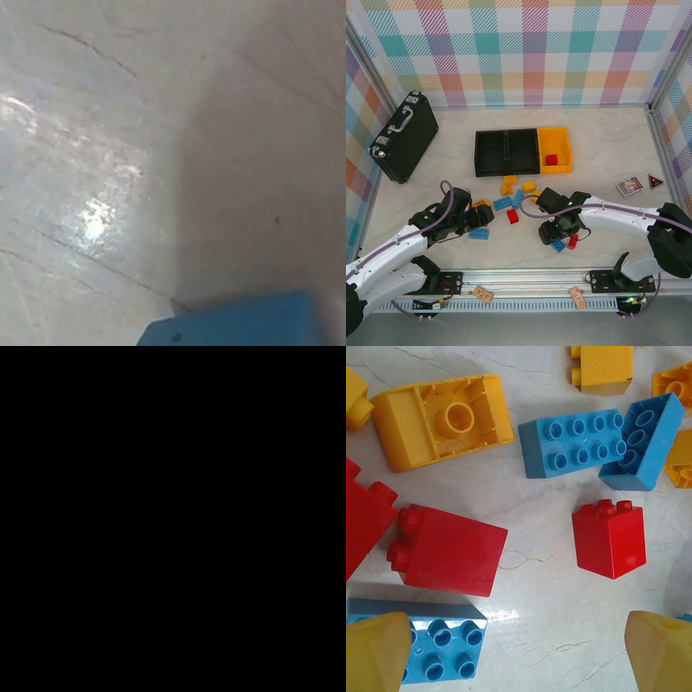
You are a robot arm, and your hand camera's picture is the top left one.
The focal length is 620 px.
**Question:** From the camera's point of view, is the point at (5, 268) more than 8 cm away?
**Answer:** Yes

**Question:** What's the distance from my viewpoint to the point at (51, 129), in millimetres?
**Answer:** Approximately 118 mm

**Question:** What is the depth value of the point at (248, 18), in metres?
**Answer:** Approximately 0.102 m

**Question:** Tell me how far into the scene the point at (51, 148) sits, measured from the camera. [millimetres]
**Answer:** Approximately 119 mm

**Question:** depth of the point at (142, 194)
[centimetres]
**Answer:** Approximately 11.7 cm

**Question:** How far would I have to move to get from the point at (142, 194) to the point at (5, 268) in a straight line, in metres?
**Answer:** Approximately 0.035 m

